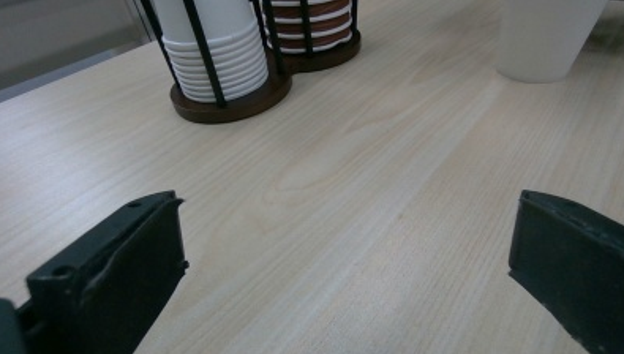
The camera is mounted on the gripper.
**Range to the spot at column 476, row 226? Use centimeters. Round it.**
17

**Judging from the image, how far is the loose white cup at pixel column 541, row 30 from the spot at column 547, row 338? Use centimeters. Round it.**
21

**How far back from the lens is the loose white cup at pixel column 541, row 30? Use centimeters. Round it.**
24

**The spot at column 78, row 163 or the spot at column 324, row 326: which one is nearer the camera?**
spot at column 324, row 326

**Is the spot at column 190, row 95 less than 70 centimeters out from the lens? (yes/no)**
Yes

**So how far is the spot at column 190, row 95 from the spot at column 154, row 342? Use centimeters. Round it.**
19

